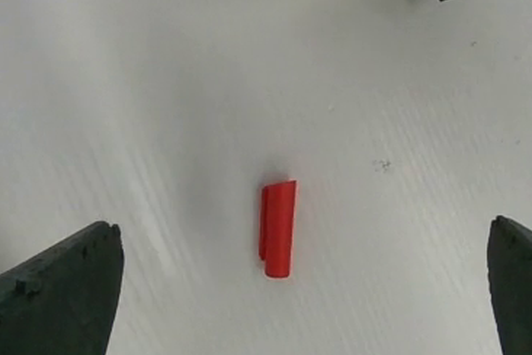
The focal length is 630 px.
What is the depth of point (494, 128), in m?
0.283
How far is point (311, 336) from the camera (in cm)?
27.9
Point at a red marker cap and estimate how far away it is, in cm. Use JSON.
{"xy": [276, 227], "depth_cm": 26.7}
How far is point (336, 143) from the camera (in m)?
0.275
